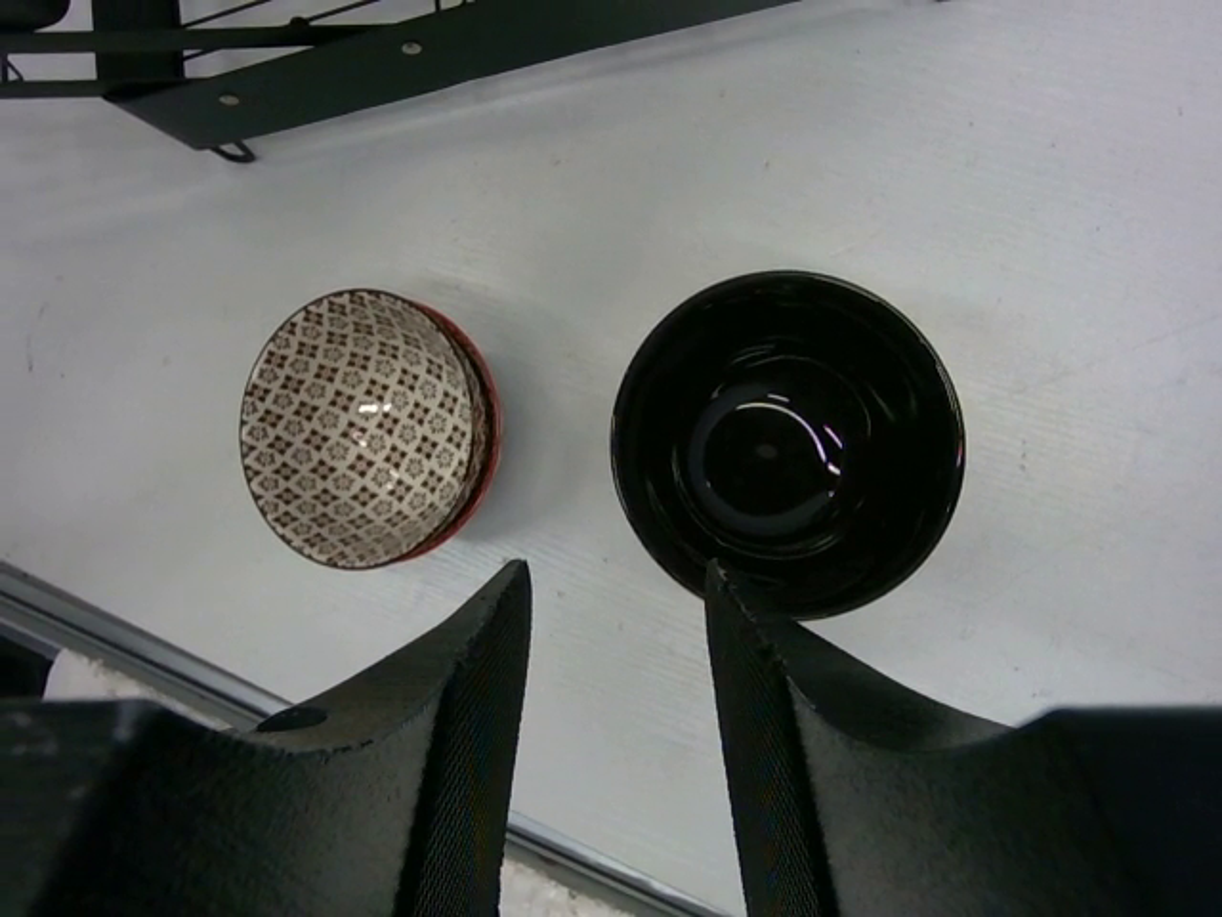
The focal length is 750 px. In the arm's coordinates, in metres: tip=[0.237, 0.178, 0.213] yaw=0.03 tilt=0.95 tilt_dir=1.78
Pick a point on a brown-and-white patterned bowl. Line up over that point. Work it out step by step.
Brown-and-white patterned bowl: at (367, 434)
Spot straight below the gripper: (702, 538)
Offset right in the image: about -0.151 m
Offset up in the image: about 0.043 m
Image right, in the arm's axes = (cos(yaw), sin(yaw)) = (cos(0.03), sin(0.03)) = (1.000, 0.030)
Image up, in the arm's axes = (-sin(yaw), cos(yaw)) = (-0.030, 1.000)
Move = offset right * image right + offset up * image up = -0.151 * (1.000, 0.030) + 0.043 * (-0.030, 1.000) = (-0.152, 0.038) m
New position = tip + move = (0.237, 0.178) + (-0.152, 0.038) = (0.085, 0.216) m
Distance to move = sqrt((-0.152)^2 + 0.038^2) = 0.157 m
Already lined up (within 0.02 m)? 0.157 >= 0.02, so no
